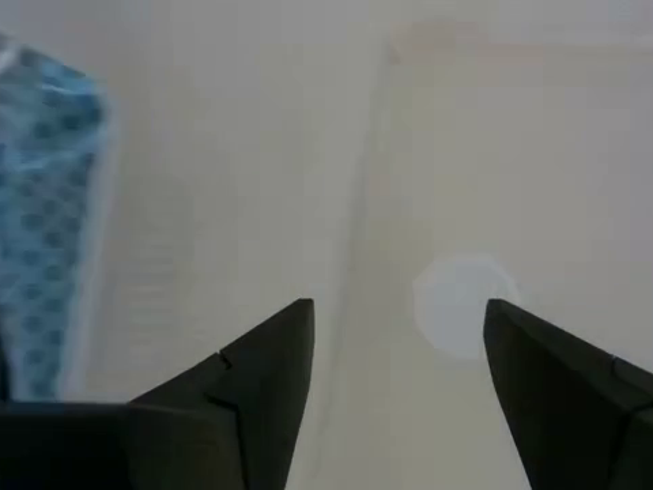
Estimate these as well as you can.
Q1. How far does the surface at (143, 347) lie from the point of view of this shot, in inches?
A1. 10.9

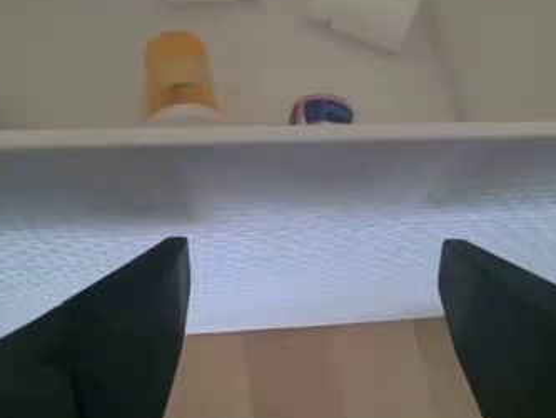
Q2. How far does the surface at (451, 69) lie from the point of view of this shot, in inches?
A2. 14.1

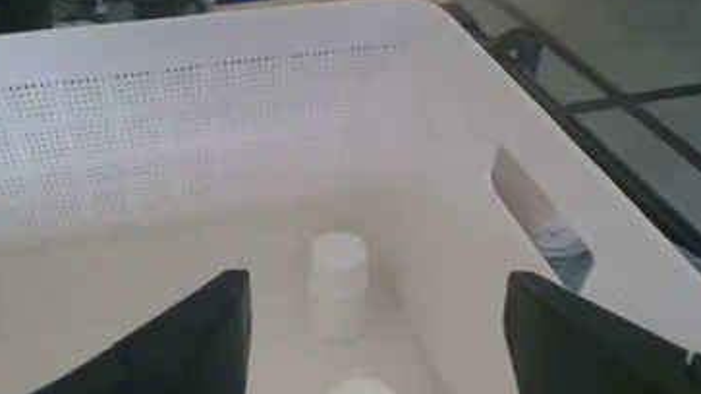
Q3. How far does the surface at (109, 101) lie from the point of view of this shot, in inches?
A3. 13.4

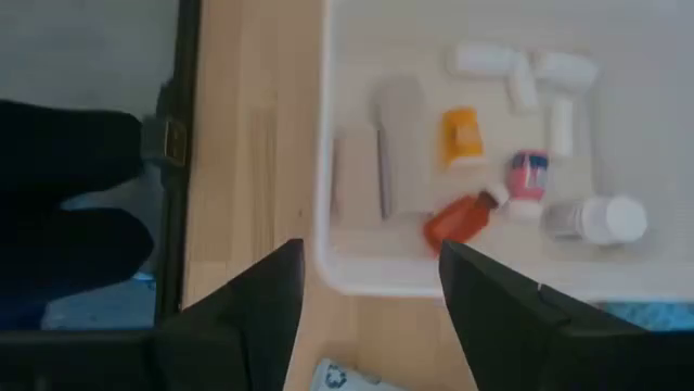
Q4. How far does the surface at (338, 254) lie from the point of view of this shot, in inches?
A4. 15.7

